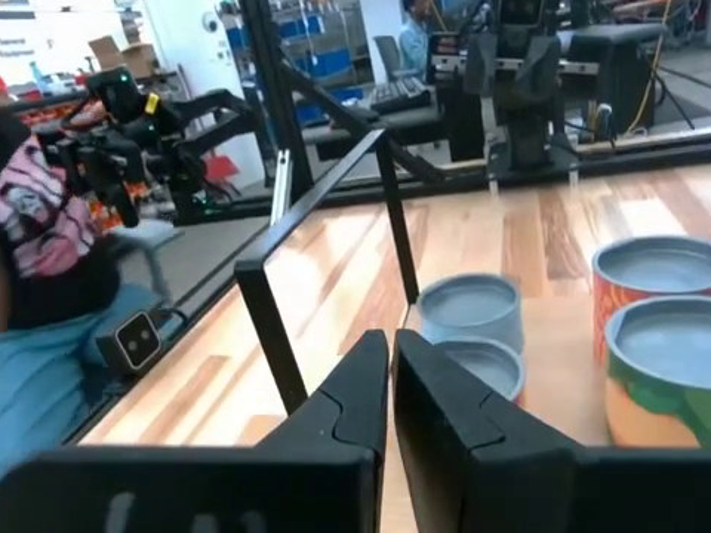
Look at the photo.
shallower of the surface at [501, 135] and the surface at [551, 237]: surface at [551, 237]
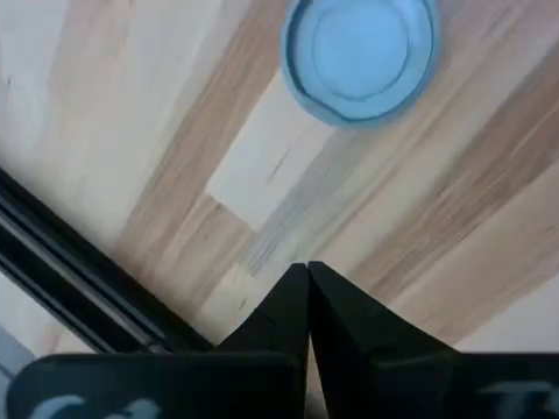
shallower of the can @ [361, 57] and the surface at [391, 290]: can @ [361, 57]
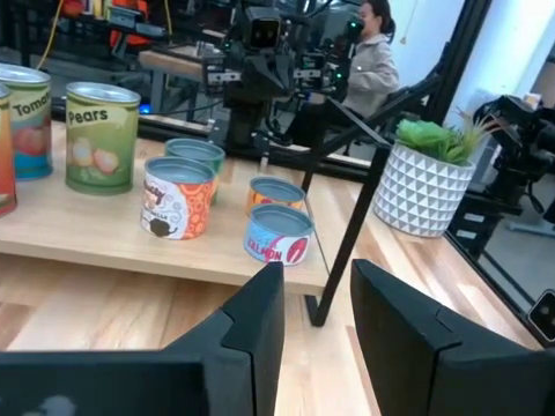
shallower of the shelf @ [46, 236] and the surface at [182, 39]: shelf @ [46, 236]
